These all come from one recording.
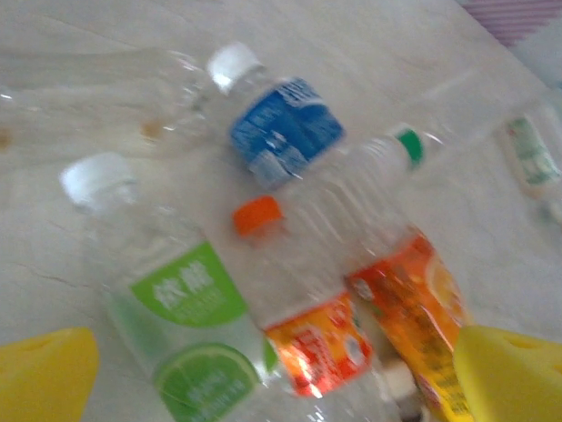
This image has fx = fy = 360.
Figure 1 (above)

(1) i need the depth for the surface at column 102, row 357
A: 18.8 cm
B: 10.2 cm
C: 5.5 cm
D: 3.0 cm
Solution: A
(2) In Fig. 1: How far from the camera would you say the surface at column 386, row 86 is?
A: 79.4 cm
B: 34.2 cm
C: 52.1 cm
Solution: B
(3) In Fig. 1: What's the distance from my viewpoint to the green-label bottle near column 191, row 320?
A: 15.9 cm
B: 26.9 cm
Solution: A
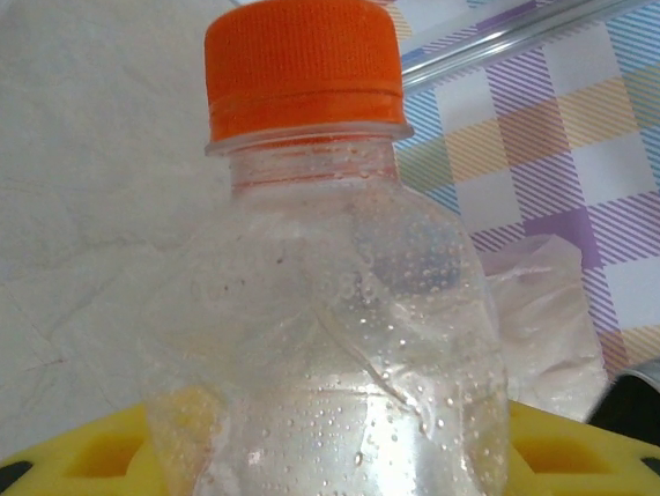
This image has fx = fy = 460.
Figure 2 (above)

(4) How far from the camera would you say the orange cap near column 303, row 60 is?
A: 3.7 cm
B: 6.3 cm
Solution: B
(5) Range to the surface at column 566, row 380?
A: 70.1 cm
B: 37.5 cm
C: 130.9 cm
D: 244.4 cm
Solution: B
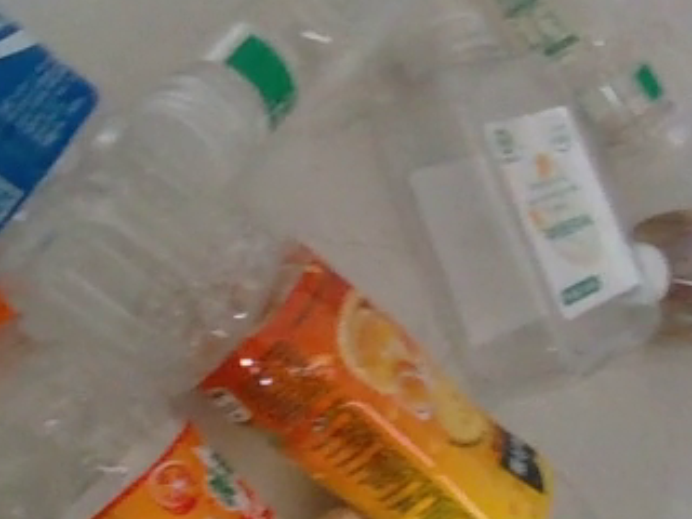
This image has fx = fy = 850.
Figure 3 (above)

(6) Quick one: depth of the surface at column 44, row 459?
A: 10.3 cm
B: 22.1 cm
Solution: B
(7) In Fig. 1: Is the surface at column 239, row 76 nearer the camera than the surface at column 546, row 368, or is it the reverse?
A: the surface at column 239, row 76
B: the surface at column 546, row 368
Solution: B
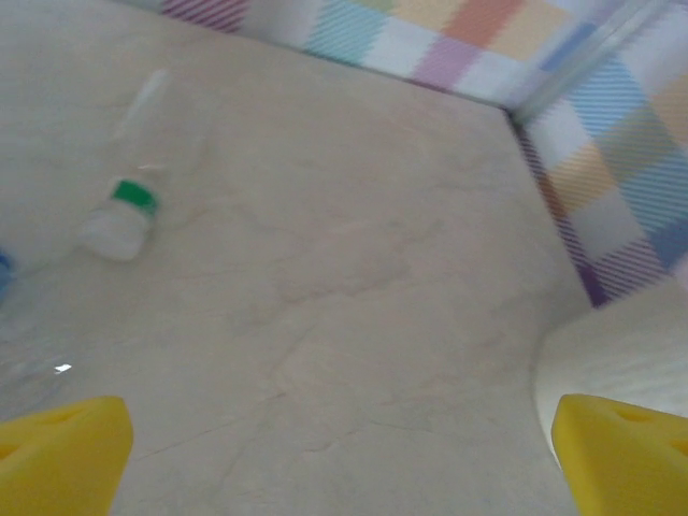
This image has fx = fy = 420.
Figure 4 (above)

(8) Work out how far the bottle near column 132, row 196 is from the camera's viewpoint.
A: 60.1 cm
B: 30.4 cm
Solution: B
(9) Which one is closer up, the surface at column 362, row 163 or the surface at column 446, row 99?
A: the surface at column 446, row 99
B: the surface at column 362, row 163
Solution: B
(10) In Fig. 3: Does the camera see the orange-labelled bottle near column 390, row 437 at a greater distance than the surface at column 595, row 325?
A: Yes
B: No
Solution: B
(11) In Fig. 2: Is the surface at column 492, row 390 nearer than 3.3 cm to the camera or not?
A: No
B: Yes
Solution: A
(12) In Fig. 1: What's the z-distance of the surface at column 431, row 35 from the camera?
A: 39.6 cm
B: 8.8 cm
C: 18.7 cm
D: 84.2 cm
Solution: A
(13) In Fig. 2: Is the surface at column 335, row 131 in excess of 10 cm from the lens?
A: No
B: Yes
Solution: A
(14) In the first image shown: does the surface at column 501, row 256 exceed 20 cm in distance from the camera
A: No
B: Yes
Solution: B
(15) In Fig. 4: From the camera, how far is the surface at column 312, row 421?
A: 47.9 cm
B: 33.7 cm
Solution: B
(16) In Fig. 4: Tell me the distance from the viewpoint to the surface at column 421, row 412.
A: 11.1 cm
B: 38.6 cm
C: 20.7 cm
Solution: B
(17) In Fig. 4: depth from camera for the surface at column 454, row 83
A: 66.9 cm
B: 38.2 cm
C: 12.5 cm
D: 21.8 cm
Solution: A
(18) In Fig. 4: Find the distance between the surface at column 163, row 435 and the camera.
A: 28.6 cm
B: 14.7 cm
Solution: A
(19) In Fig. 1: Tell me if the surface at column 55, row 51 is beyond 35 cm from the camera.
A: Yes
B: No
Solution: B
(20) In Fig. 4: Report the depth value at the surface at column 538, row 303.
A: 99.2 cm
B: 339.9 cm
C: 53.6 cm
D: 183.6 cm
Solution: C
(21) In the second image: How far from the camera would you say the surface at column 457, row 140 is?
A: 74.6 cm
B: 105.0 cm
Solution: A
